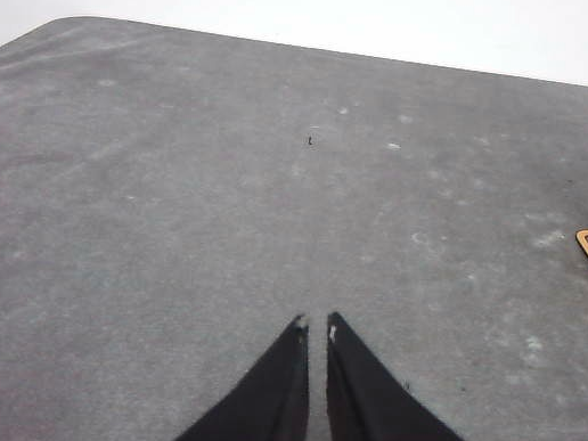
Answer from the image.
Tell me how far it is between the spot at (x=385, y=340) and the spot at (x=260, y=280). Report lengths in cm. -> 8.1 centimeters
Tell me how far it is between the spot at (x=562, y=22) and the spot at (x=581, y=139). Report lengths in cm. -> 20.9 centimeters
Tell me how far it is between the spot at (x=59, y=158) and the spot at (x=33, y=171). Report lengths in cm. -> 2.4 centimeters
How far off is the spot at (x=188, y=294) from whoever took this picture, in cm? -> 29.4 centimeters
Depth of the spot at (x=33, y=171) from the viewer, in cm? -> 38.0 centimeters
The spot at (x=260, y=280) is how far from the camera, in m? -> 0.309 meters
